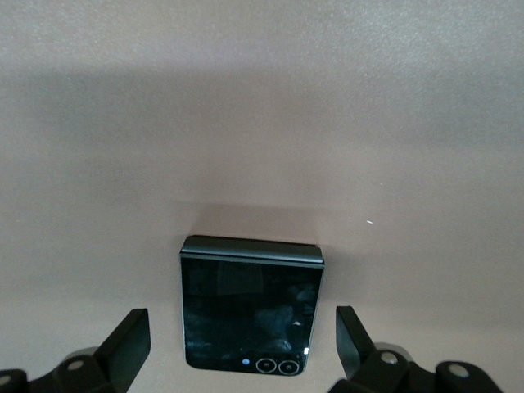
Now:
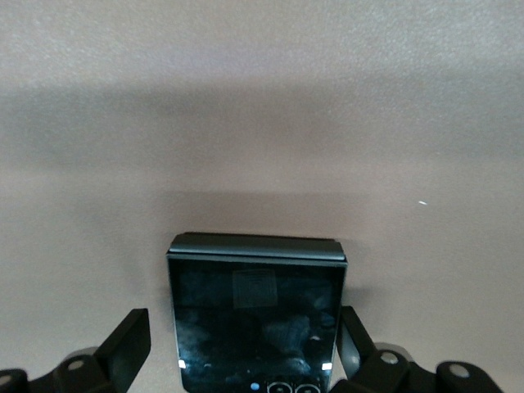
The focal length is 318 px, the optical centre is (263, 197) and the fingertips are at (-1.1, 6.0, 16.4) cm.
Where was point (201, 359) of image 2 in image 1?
[202, 338]
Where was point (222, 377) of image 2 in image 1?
[219, 354]
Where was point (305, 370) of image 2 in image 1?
[288, 349]
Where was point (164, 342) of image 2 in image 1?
[173, 322]
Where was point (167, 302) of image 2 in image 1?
[177, 289]
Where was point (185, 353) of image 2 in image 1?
[189, 333]
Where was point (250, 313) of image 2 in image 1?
[245, 301]
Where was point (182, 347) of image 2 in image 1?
[187, 328]
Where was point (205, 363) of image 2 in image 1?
[206, 342]
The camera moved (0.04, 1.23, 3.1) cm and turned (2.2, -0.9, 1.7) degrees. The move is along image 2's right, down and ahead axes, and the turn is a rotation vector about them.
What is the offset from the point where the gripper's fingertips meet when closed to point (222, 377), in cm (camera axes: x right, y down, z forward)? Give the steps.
Match in image 1: (219, 354)
Lens distortion: small
Without the rotation = (219, 354) rotated by (-2.2, 0.9, -1.7) degrees = (228, 370)
Shift in y = 370 - 377 = -7 px, too small to triangulate
Depth ≈ 14.9 cm
Right of the camera = (x - centre x) × depth / focal length = (222 - 263) × 14.9 / 318 = -1.9 cm
Down from the camera = (y - centre y) × depth / focal length = (377 - 197) × 14.9 / 318 = 8.4 cm
From the fingertips = (right, down, depth) - fingertips = (-1.9, 8.4, 14.9) - (-1.1, 6.0, 16.4) = (-0.8, 2.4, -1.5) cm
Between the fingers? no
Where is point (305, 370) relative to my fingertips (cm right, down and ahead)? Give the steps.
Match in image 1: (288, 349)
Lens distortion: small
Without the rotation = (288, 349) rotated by (-2.2, 0.9, -1.7) degrees = (298, 364)
Shift in x = 298 - 305 = -7 px, too small to triangulate
Depth ≈ 14.5 cm
Right of the camera = (x - centre x) × depth / focal length = (305 - 263) × 14.5 / 318 = 1.9 cm
Down from the camera = (y - centre y) × depth / focal length = (370 - 197) × 14.5 / 318 = 7.9 cm
From the fingertips = (right, down, depth) - fingertips = (1.9, 7.9, 14.5) - (-1.1, 6.0, 16.4) = (3.0, 1.9, -1.9) cm
Between the fingers? maybe
